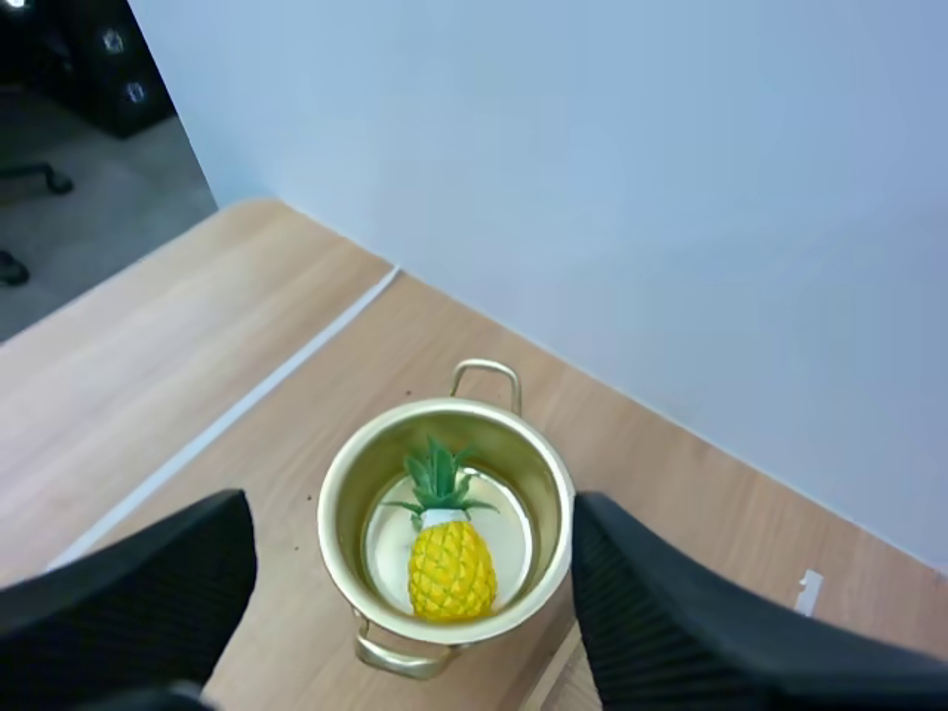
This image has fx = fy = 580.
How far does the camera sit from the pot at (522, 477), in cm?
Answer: About 41.1 centimeters
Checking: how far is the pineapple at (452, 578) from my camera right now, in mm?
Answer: About 347 millimeters
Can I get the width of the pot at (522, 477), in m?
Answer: About 0.164 meters
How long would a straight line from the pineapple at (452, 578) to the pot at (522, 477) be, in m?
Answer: About 0.093 meters
